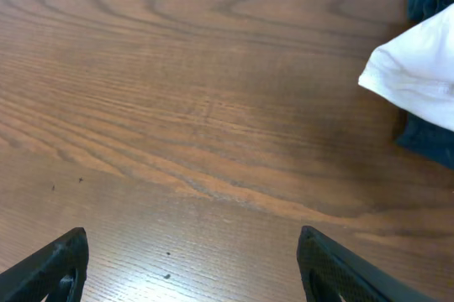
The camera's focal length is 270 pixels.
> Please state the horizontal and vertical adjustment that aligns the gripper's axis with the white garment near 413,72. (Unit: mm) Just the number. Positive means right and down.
190, -35
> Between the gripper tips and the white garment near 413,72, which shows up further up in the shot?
the white garment near 413,72
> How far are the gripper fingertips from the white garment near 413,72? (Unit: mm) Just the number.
256
